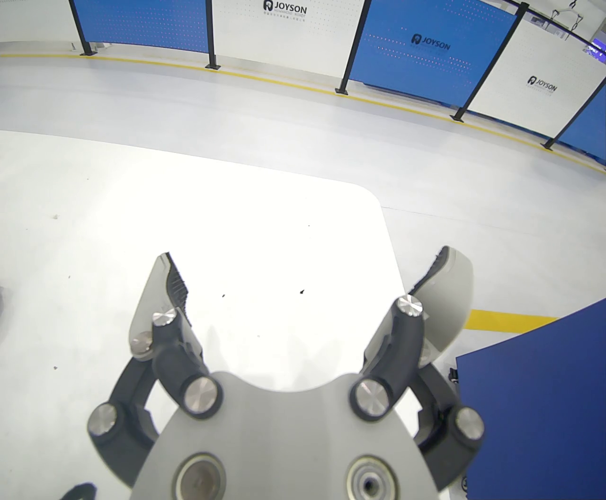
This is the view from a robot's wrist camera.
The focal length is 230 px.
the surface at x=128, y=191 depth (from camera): 0.34 m
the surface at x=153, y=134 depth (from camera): 1.51 m
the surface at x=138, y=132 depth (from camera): 1.50 m
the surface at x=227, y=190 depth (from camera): 0.37 m
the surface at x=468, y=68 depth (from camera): 2.18 m
